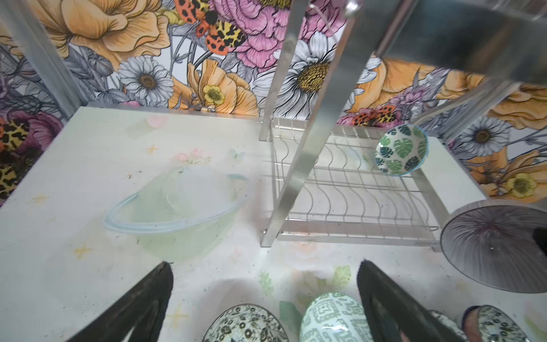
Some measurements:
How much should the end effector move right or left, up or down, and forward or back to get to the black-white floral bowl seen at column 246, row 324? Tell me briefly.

2.8 cm left, 22.8 cm down and 8.9 cm forward in the hand's frame.

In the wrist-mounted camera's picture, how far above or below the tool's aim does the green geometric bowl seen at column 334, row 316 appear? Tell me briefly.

That's 24.8 cm down, gripper frame.

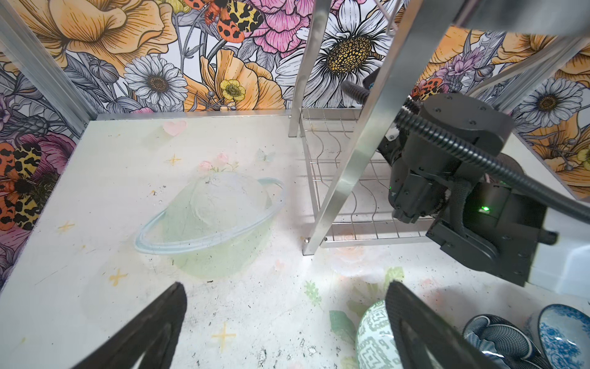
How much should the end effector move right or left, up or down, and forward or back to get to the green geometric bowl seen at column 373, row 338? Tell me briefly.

12.5 cm right, 23.6 cm down and 10.5 cm forward in the hand's frame.

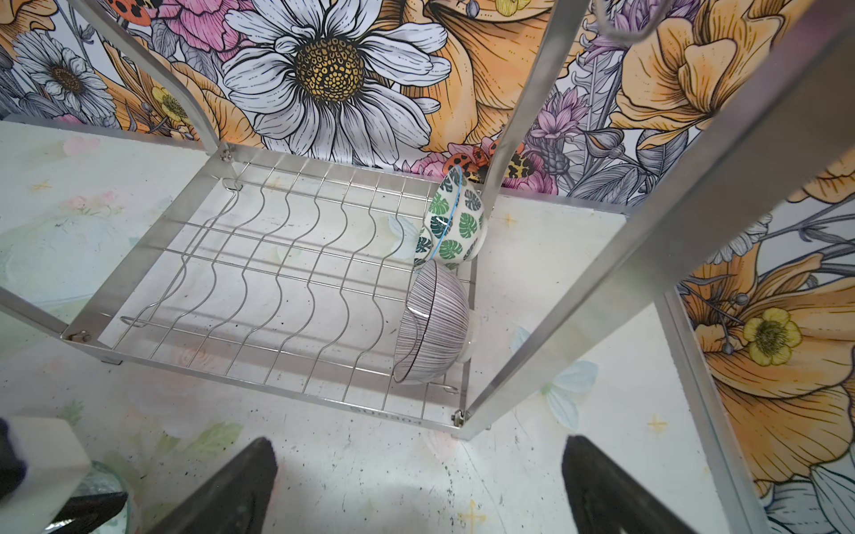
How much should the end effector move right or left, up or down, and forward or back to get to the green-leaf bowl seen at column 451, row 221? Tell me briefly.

3.5 cm right, 0.6 cm up and 22.1 cm forward in the hand's frame.

